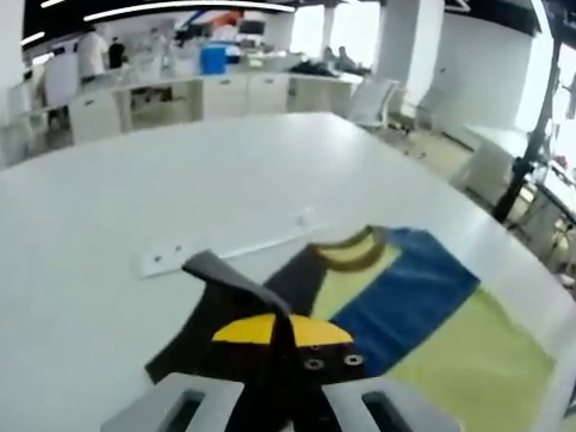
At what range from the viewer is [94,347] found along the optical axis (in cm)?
19.0

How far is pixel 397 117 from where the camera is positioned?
2.89 m

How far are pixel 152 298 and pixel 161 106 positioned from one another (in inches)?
171.31

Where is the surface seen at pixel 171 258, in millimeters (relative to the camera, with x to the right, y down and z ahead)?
(-158, 58, 315)

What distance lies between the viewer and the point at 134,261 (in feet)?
0.98

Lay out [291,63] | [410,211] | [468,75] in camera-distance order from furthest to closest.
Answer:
1. [468,75]
2. [291,63]
3. [410,211]

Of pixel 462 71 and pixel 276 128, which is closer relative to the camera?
pixel 276 128

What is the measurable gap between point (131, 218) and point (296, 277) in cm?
28.3

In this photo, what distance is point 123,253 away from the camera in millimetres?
305

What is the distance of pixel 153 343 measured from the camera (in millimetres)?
217

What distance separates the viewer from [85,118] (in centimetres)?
137.0

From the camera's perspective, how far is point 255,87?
2.00 meters

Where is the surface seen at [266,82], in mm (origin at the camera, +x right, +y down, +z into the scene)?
(-184, -1177, 2025)

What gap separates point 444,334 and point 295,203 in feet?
1.05

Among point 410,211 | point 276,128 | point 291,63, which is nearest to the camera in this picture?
point 410,211

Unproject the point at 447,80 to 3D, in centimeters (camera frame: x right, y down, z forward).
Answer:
(290.9, -240.3, 341.3)

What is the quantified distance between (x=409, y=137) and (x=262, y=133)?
351.5 centimetres

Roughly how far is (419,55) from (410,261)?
4.18m

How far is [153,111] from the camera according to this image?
3376 millimetres

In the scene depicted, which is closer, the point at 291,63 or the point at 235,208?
the point at 235,208

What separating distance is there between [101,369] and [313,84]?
3.36m

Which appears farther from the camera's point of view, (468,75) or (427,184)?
(468,75)

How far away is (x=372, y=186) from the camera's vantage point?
0.53m
